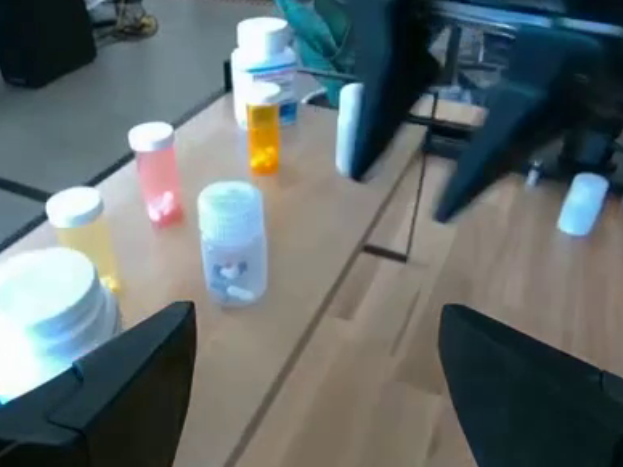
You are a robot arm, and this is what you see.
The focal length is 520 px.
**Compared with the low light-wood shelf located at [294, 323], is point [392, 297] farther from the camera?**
Yes.

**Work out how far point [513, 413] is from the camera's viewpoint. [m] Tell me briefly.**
Seen from the camera, point [513, 413] lies at a depth of 0.082 metres.

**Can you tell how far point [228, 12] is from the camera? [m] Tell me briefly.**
The range from the camera to point [228, 12] is 4.486 metres.

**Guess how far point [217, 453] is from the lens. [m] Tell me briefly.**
From the lens, point [217, 453] is about 0.211 metres away.

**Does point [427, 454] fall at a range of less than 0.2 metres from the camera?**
No.

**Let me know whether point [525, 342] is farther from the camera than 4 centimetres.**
Yes.

